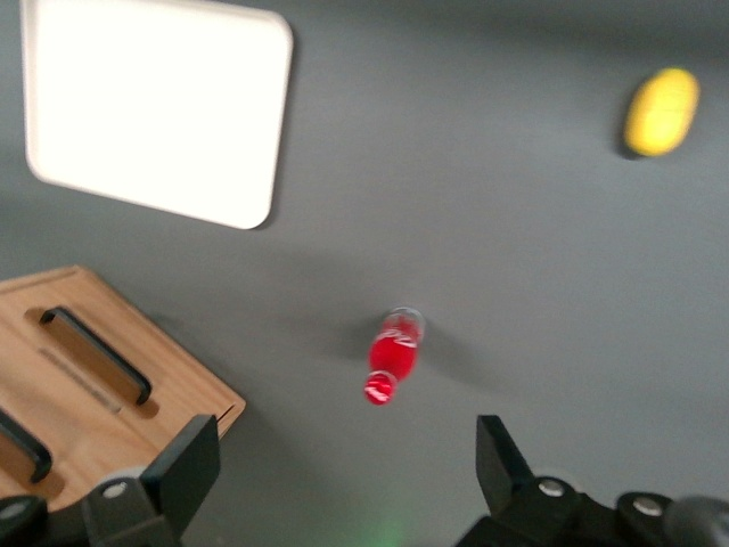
<question>What distance separates the spot at pixel (x=268, y=260) from the camera in cm? Leave out the unit.</question>
<answer>62</answer>
<question>Depth ordering question: the spot at pixel (x=206, y=303) in front of the spot at pixel (x=377, y=125) relative to the camera? True or false?</question>
<answer>false</answer>
<question>Tell me how far it is between the spot at pixel (x=527, y=105) and the spot at pixel (x=206, y=303). (in cm) Leave out the unit.</question>
<answer>51</answer>
<question>Depth ordering question: the spot at pixel (x=527, y=105) in front of the spot at pixel (x=174, y=374) relative to the camera? True or false?</question>
<answer>true</answer>
<question>depth from camera for the spot at pixel (x=91, y=433)
(in cm) Leave out the unit.</question>
<answer>48</answer>
<question>For this image, determine the depth of the spot at pixel (x=507, y=87). (in cm) Leave out the unit.</question>
<answer>50</answer>
<question>Roughly how far is the spot at pixel (x=377, y=125) from the spot at pixel (x=268, y=260) in the actual scene in cm? Leave out the unit.</question>
<answer>24</answer>
